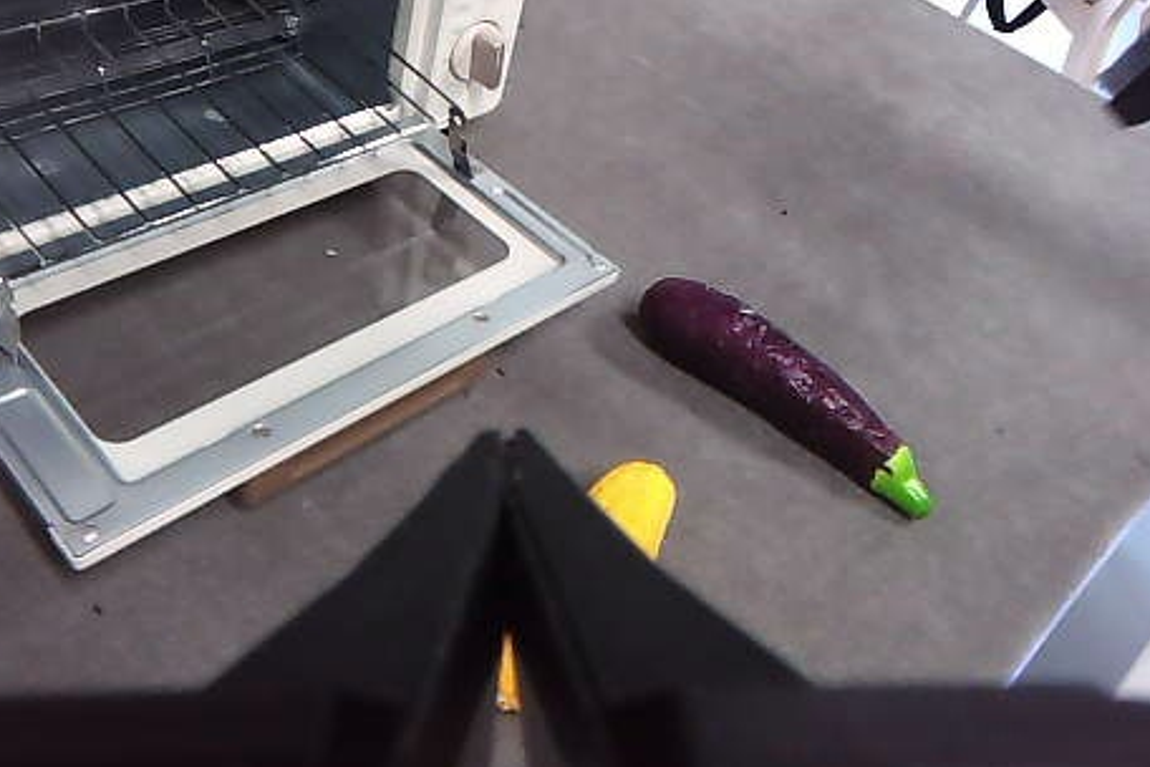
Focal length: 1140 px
**Question:** Calling sorted(objects, key=lambda o: o.y) on pixel coordinates with y pointing down, which is first, the corn at (631, 490) or the eggplant at (699, 326)?
**Answer:** The eggplant

**Question:** If the photo is rotated 90 degrees clockwise, which ends up farther left: the eggplant at (699, 326) or the corn at (631, 490)?
**Answer:** The corn

